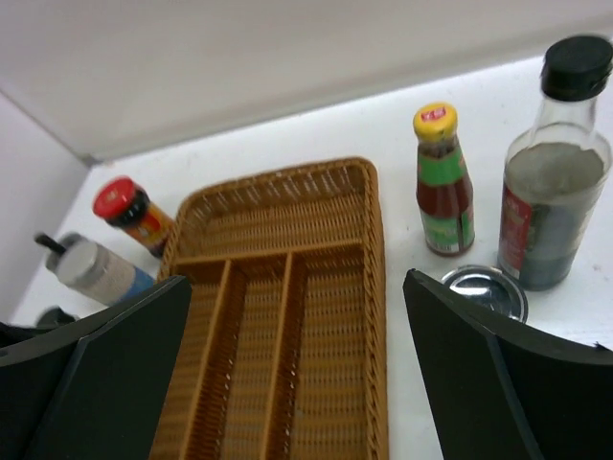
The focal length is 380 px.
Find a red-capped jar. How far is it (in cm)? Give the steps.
Location: (122, 203)
Opposite edges: (125, 231), (149, 197)
Size in the image = √((149 − 125)² + (231 − 197)²) = 42 px
Real size ≈ 5.6 cm
Depth = focal length × real size / size in the image = 380 × 5.6 / 42 = 50.7 cm
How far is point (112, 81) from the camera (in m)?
0.690
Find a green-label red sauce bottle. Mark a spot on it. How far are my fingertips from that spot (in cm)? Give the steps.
Where the fingertips would meet: pixel (295, 282), depth ≈ 14.9 cm
Green-label red sauce bottle: pixel (443, 179), depth ≈ 32.2 cm
Ahead = object depth − fingertip depth = 32.2 − 14.9 = 17.3 cm
Right of the fingertips ≈ 12.1 cm
Down from the fingertips ≈ -6.5 cm
Distance = √(ahead² + right² + down²) = √(17.3² + 12.1² + (-6.5)²) = 22.1 cm
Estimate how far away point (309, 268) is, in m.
0.462
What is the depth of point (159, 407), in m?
0.118
